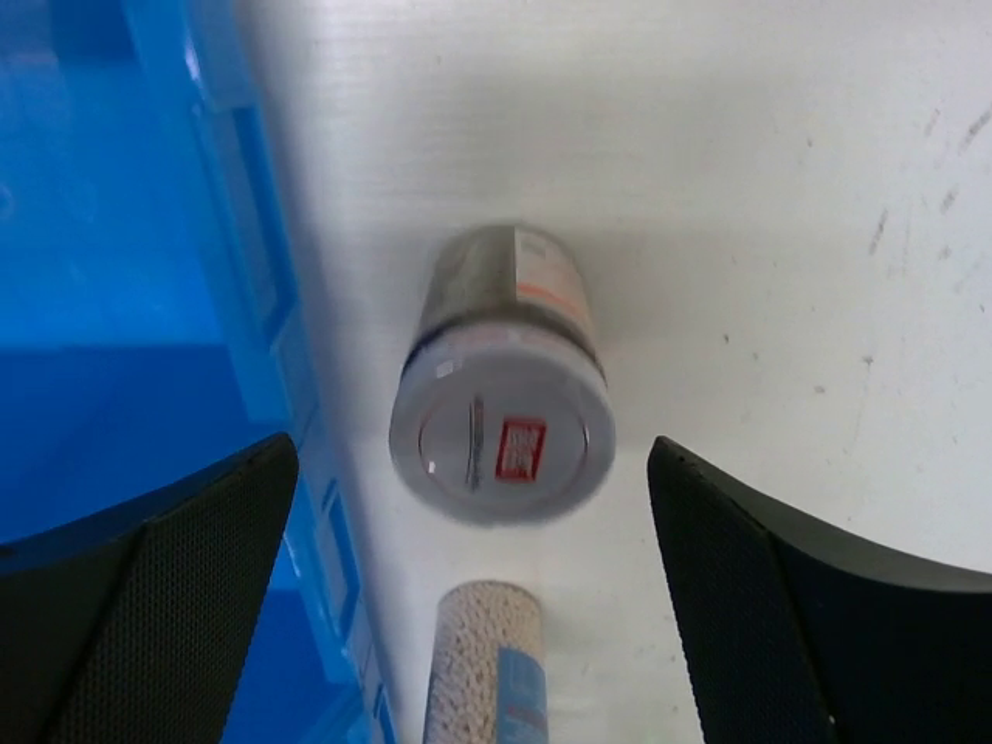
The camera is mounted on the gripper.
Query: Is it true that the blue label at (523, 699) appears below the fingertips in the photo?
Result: yes
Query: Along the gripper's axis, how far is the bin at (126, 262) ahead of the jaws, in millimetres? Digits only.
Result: 99
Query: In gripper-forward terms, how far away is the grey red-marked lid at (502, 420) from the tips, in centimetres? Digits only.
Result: 1
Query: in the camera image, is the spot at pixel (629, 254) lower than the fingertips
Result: no
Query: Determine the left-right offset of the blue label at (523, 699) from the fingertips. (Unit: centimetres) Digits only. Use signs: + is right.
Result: 2
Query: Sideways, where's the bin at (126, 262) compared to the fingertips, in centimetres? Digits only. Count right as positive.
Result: -14
